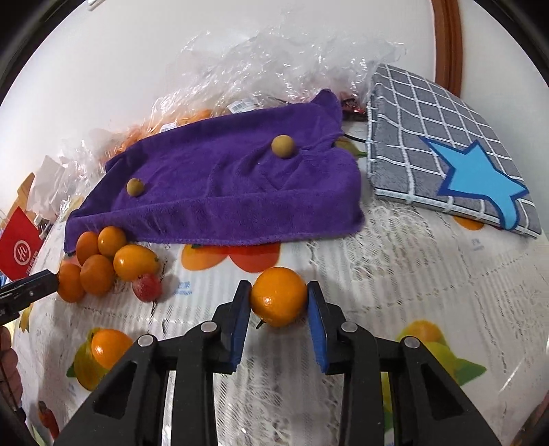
Would the orange at pixel (278, 297) need a longer hook than the blue star to pull it in to the camera?

no

Which way, right or left, is the correct direction to pan the camera to centre the blue star?

right

Which word wrongly describes where the orange at pixel (278, 297) is relative to the blue star, right or left?

right

Which side of the photo, top or bottom, should a crop start from so that the orange at pixel (278, 297) disappears before the blue star?

bottom

Suppose a radar at the camera lens pinged once. Would the echo off the orange at pixel (278, 297) arrive after the echo off the blue star?

no

After rotating the image 180 degrees, would the orange at pixel (278, 297) be shown lower than the blue star?

no

